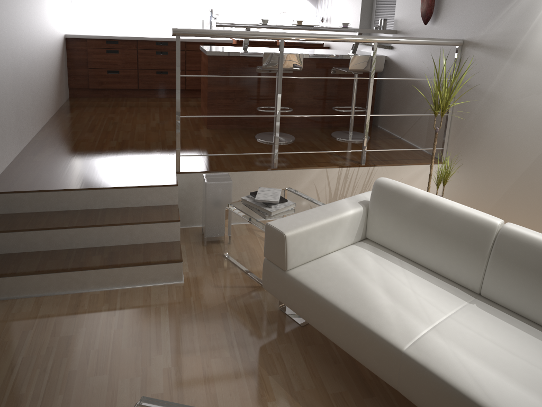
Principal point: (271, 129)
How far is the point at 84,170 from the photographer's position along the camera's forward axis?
134 inches

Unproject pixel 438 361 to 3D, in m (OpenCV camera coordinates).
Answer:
(0.64, 0.88, 1.76)

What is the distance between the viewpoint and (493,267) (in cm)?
213

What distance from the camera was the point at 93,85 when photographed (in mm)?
5976

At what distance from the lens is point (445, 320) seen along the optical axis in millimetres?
1984

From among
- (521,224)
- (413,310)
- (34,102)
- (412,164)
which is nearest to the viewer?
(413,310)

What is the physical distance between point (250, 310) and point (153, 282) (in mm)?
632

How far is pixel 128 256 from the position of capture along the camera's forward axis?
2.83 meters

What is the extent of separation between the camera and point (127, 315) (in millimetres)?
2534

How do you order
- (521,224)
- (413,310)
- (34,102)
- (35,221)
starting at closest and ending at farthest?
(413,310)
(35,221)
(521,224)
(34,102)

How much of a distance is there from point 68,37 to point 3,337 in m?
4.22

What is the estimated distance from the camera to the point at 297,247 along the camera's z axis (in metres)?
2.35

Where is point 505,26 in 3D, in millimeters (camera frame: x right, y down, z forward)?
(1683, -734, 3323)

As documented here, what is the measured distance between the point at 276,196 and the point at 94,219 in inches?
46.3

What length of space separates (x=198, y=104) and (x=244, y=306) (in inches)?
142

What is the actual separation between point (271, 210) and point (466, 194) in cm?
182

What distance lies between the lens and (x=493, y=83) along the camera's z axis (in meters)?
3.45

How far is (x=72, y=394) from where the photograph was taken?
6.57 ft

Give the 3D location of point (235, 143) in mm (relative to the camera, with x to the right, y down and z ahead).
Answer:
(-325, 130, 4283)

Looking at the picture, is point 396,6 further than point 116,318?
Yes

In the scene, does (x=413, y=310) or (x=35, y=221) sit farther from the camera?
(x=35, y=221)

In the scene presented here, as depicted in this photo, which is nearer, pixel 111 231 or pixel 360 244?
pixel 360 244

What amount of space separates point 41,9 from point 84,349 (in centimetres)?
344
